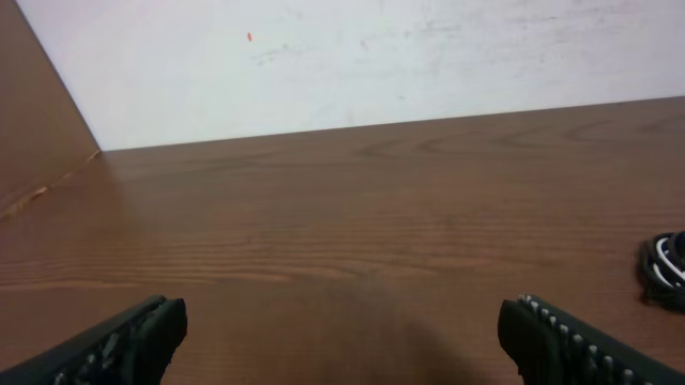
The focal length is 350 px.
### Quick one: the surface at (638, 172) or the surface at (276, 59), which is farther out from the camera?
When the surface at (276, 59) and the surface at (638, 172) are compared by camera distance, the farther is the surface at (276, 59).

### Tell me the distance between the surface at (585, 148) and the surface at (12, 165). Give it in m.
The vector from the surface at (585, 148) to the surface at (12, 165) has a length of 0.817 metres.

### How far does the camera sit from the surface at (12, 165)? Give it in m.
The distance from the camera to the surface at (12, 165) is 0.513 metres.

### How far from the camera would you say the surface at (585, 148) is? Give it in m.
The depth of the surface at (585, 148) is 0.455 metres.

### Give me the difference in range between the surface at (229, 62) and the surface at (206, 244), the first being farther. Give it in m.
Along the viewing axis, the surface at (229, 62) lies beyond the surface at (206, 244) by 0.178 metres.

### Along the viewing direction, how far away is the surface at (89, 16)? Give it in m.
The distance from the camera to the surface at (89, 16) comes out to 0.540 metres.

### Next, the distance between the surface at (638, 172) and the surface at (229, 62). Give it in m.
The surface at (229, 62) lies at a distance from the surface at (638, 172) of about 0.585 metres.

